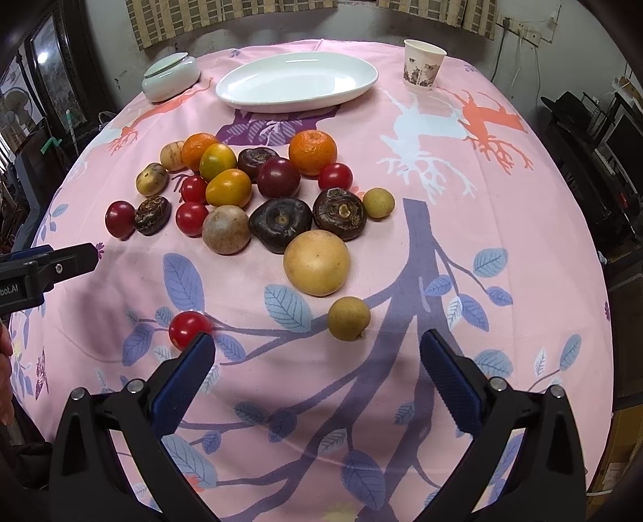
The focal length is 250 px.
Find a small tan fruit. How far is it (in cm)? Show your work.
Location: (349, 318)
Edges: (334, 336), (361, 300)
Size in pixels = sqrt((361 - 334)**2 + (336 - 300)**2) = 45 px
Actual size ~ 2.9 cm
Distance from the camera = focal length * actual size / size in pixels = 250 * 2.9 / 45 = 16.1 cm
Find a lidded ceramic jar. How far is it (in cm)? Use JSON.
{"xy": [171, 78], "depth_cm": 32.9}
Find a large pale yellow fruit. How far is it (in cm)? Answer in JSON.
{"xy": [316, 263], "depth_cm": 15.8}
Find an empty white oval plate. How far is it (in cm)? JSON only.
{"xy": [297, 82], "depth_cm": 32.9}
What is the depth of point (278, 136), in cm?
26.5
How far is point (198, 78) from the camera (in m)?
0.39
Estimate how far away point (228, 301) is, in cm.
17.8
